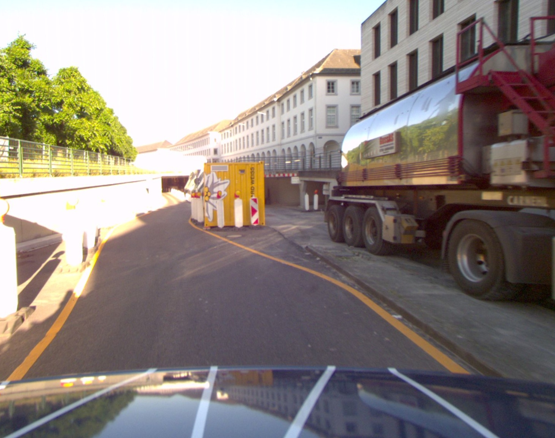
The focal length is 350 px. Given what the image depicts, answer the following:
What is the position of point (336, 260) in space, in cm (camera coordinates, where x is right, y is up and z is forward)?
(112, -85, 771)

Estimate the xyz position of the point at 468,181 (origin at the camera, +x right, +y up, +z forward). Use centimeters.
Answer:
(254, 54, 534)

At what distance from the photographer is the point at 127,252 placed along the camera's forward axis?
9258mm

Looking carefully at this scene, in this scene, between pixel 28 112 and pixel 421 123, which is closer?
pixel 421 123

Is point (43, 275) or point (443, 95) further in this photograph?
point (43, 275)

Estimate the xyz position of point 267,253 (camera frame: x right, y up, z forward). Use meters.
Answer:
(-0.38, -0.87, 9.04)

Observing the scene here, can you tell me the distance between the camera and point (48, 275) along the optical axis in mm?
6690

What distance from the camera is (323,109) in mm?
42039

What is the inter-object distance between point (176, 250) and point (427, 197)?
6.21 meters

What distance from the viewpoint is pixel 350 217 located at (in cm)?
888

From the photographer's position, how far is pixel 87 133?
26896 millimetres

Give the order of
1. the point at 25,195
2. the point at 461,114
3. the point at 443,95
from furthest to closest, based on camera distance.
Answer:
the point at 25,195 → the point at 443,95 → the point at 461,114

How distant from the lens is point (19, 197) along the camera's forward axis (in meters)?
9.24

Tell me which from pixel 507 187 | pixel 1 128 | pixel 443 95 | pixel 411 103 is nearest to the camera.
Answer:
pixel 507 187

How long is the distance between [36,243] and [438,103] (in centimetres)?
1145

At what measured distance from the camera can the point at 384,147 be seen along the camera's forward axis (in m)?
7.44

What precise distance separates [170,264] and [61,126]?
27.6 m

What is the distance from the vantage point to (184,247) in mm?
10024

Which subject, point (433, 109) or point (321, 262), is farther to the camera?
point (321, 262)

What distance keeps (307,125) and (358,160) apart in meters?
37.7

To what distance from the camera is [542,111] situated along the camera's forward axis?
4541mm

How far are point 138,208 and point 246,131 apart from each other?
5057cm

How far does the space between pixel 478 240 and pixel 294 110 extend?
47.6 meters
